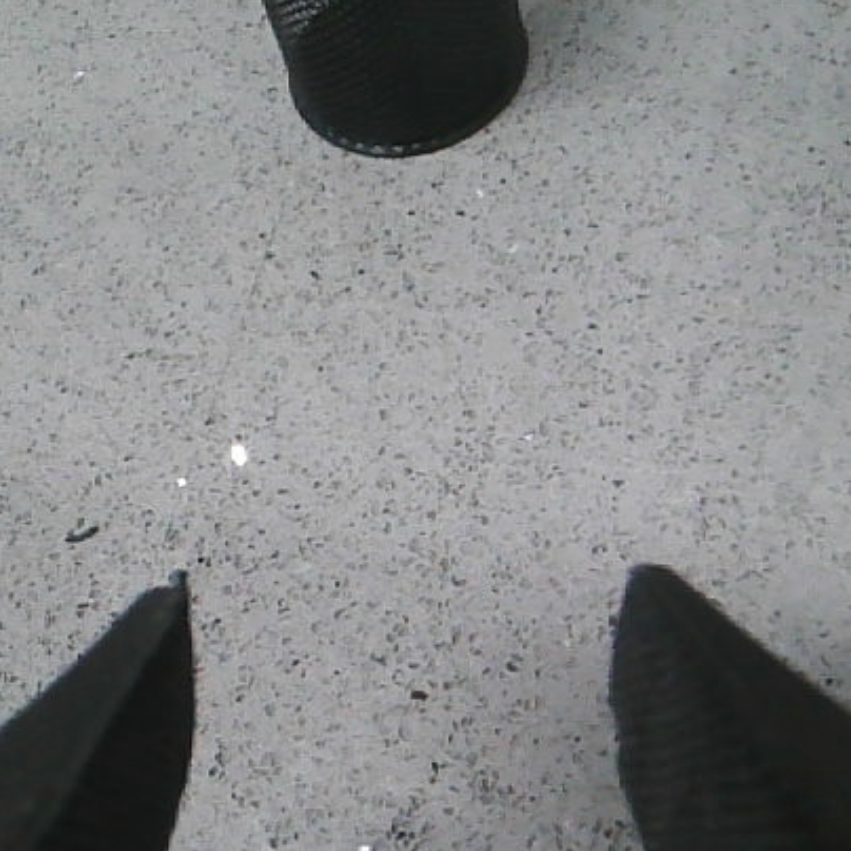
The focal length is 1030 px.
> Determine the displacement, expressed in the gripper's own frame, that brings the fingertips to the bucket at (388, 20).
0.002 metres to the left, 0.062 metres up, 0.214 metres forward.
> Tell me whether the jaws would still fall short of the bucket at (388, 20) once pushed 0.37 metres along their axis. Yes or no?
No.
